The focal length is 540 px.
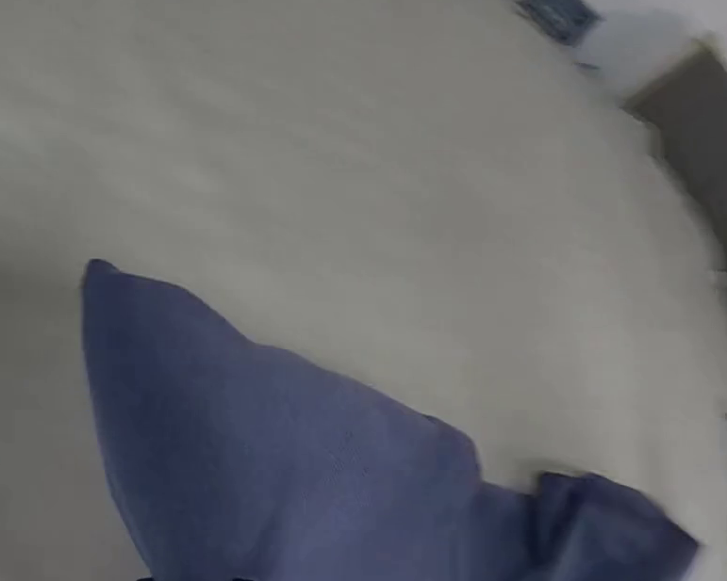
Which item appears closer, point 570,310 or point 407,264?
point 407,264

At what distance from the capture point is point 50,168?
8.08 inches

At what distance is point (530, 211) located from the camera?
0.52 metres

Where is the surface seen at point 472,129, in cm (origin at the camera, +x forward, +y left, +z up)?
(51.1, -11.2, 15.5)

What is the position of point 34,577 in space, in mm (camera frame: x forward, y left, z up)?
(137, 106, -98)

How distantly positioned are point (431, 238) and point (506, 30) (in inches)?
25.53

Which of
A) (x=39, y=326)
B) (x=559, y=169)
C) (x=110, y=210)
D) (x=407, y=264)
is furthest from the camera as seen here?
(x=559, y=169)

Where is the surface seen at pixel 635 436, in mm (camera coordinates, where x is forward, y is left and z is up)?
(496, -282, -134)

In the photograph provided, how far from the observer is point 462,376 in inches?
13.30

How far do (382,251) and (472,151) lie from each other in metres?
0.21

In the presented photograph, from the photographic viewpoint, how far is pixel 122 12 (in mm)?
276

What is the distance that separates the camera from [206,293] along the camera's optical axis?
23.4cm

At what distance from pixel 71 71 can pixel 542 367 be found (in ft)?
1.25

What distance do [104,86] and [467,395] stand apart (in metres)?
0.28

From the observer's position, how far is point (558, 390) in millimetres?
418

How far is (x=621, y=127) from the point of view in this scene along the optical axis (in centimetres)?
107.3

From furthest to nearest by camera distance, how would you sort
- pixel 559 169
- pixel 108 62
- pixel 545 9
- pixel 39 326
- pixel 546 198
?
pixel 545 9 > pixel 559 169 > pixel 546 198 > pixel 108 62 > pixel 39 326

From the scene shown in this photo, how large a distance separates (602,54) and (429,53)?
93.8 centimetres

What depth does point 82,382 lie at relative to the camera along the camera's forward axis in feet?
0.59

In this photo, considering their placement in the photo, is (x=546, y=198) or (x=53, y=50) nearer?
(x=53, y=50)

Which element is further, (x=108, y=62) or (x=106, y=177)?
(x=108, y=62)

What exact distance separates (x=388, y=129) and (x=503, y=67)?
0.38 m

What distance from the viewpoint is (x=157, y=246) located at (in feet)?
0.75
